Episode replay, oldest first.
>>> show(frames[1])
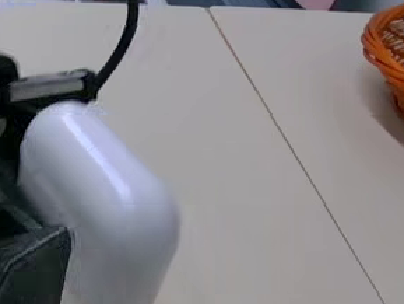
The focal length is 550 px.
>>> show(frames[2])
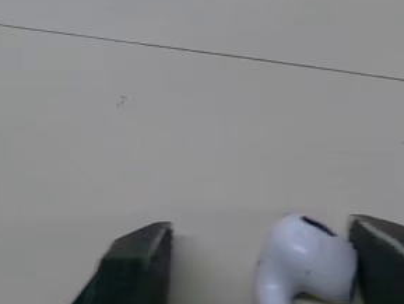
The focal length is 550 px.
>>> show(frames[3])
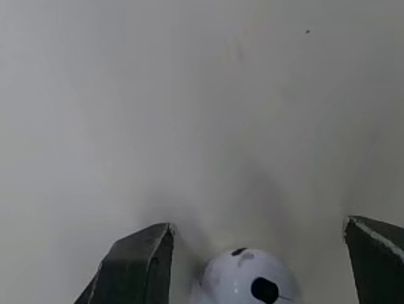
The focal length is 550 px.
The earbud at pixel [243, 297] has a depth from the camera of 0.10 meters.
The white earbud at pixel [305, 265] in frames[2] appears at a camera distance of 0.09 meters.
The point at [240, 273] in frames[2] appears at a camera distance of 0.10 meters.
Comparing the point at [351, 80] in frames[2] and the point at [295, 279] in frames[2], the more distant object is the point at [351, 80] in frames[2].
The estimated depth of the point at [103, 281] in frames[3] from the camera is 0.07 meters.
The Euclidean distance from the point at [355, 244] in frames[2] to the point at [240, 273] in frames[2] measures 0.02 meters.
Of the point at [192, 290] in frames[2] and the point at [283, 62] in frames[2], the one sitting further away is the point at [283, 62] in frames[2].
